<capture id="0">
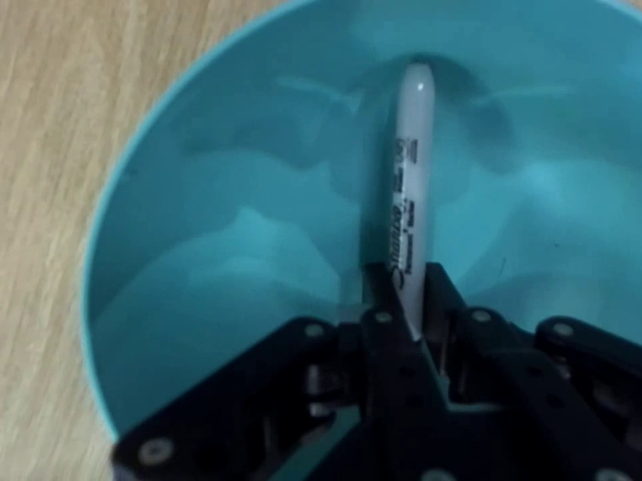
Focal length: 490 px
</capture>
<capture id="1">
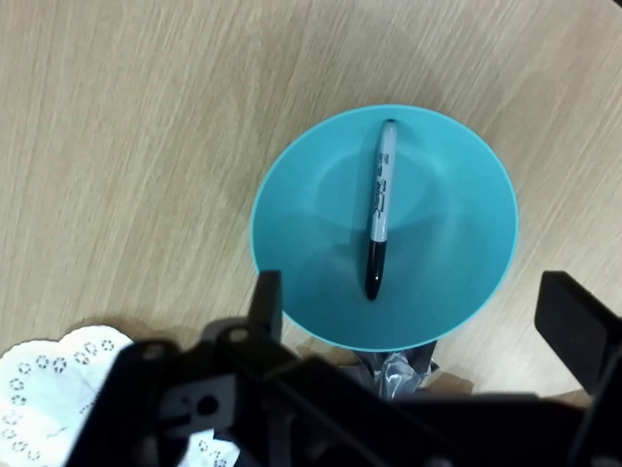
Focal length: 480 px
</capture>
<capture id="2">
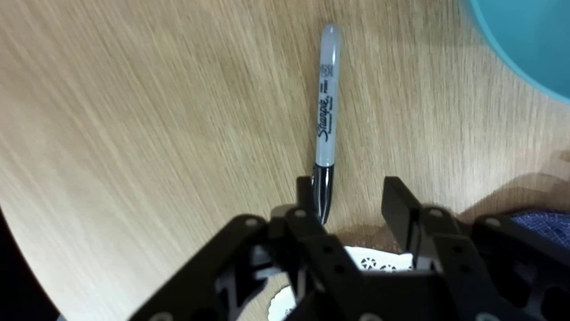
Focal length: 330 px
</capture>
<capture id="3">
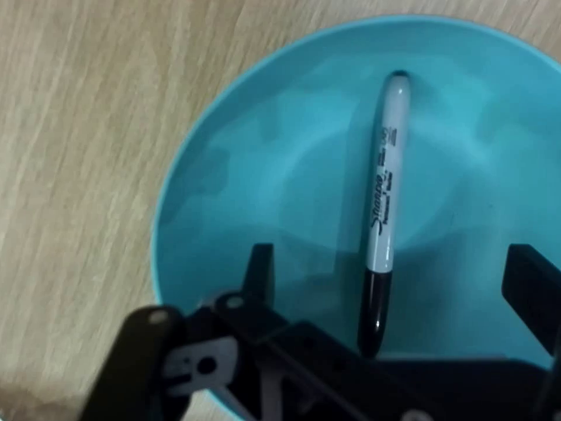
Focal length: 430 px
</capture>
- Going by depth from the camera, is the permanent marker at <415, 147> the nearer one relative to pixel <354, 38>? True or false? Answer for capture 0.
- False.
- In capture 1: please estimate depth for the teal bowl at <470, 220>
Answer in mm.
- 343mm.
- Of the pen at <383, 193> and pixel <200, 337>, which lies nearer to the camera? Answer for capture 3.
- Pixel <200, 337>.
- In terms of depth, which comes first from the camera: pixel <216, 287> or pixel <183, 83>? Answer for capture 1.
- Pixel <183, 83>.
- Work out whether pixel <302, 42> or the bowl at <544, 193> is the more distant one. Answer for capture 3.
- The bowl at <544, 193>.
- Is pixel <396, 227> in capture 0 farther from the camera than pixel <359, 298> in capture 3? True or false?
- False.
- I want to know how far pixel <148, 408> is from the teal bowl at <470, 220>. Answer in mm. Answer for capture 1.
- 295mm.
